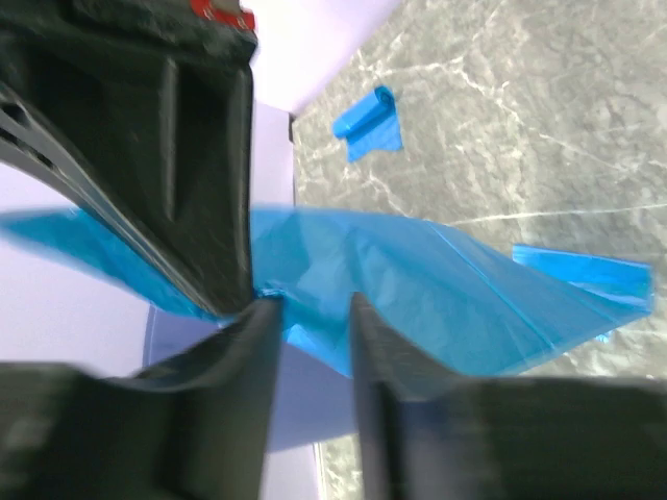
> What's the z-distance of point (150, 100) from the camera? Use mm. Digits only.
126
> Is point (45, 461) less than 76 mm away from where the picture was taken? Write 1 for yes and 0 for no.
1
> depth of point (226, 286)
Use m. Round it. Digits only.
0.13
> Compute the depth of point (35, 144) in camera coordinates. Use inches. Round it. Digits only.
4
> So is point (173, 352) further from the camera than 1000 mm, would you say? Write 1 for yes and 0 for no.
0
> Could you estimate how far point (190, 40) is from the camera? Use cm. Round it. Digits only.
12
